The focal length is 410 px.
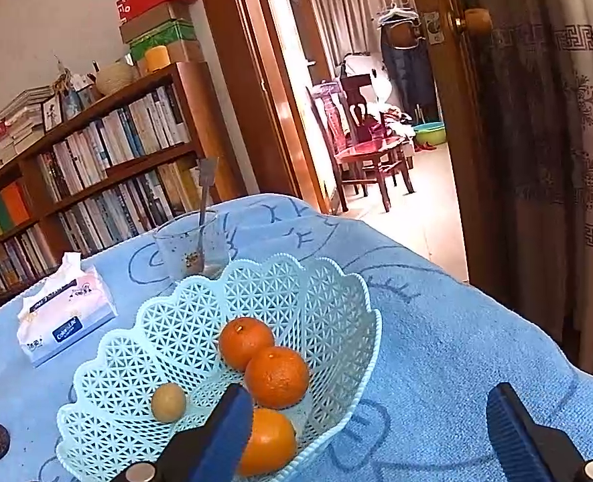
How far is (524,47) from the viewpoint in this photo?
30.57 inches

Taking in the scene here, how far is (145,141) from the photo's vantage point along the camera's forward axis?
1.35 metres

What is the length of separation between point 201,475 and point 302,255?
346 mm

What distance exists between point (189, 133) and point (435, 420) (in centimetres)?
118.8

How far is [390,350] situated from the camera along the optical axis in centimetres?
24.1

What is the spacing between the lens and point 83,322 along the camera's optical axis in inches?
16.63

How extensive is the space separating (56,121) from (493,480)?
1.68m

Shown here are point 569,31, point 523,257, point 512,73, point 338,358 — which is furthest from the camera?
point 523,257

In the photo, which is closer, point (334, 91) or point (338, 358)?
point (338, 358)

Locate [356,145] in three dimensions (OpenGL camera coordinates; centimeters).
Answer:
(44.1, 72.7, -306.0)

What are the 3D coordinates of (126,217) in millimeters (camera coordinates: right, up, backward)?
(-649, 100, -1482)

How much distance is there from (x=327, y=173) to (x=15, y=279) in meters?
2.07

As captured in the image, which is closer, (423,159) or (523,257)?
(523,257)

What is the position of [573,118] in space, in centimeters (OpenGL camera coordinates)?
(62.6, 30.8, -77.2)

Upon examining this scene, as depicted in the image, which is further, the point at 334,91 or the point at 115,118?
the point at 334,91

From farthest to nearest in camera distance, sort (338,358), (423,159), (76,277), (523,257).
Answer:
1. (423,159)
2. (523,257)
3. (76,277)
4. (338,358)

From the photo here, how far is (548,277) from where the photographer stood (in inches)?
37.67

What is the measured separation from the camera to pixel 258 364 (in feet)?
0.78

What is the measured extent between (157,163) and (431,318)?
49.51 inches

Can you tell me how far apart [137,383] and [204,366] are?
55 mm

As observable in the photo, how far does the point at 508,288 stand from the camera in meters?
0.99

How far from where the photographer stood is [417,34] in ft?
2.16

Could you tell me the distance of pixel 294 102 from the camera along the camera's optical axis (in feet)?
7.58
